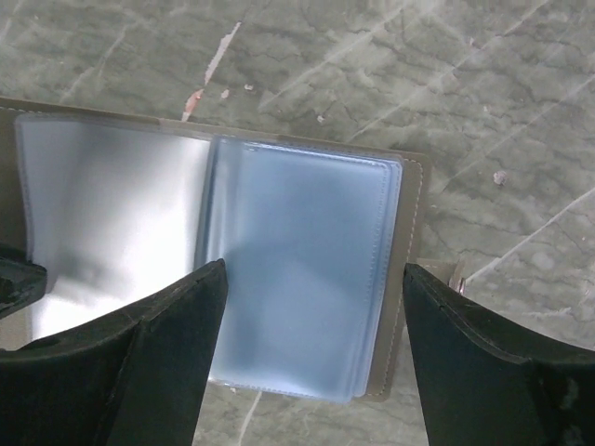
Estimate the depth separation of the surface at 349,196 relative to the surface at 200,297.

23 millimetres.

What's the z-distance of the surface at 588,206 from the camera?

156 millimetres.

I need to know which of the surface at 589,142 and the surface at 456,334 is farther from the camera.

The surface at 589,142.

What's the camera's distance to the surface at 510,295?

164 millimetres.

